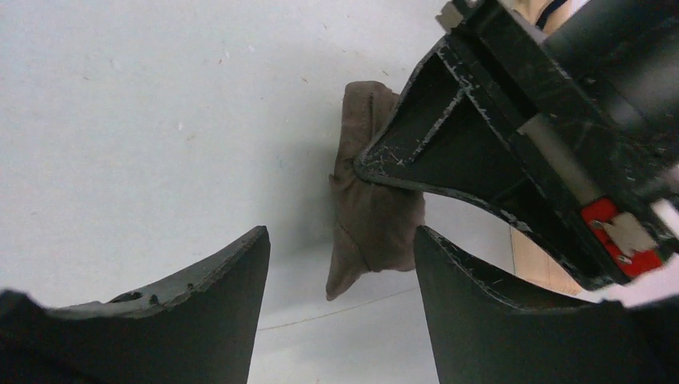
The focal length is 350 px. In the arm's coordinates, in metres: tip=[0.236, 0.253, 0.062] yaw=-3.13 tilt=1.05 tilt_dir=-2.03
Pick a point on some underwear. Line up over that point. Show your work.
Underwear: at (372, 211)
Where the gripper would land: (286, 225)
Offset right in the image ≈ 0.026 m
Offset up in the image ≈ 0.008 m
Image right, in the arm's axes = (cos(yaw), sin(yaw)) = (cos(-3.13), sin(-3.13)) = (-1.000, -0.012)
Image up, in the arm's axes = (-sin(yaw), cos(yaw)) = (0.012, -1.000)
Move = offset right × image right + offset up × image up = 0.026 × (-1.000, -0.012) + 0.008 × (0.012, -1.000) = (-0.026, -0.008) m
Target = tip + move = (0.236, 0.253) + (-0.026, -0.008) = (0.210, 0.245) m
Length of the move = √((-0.026)² + (-0.008)²) = 0.027 m
Lined up before moving (within 0.02 m)? 0.027 ≥ 0.02, so no
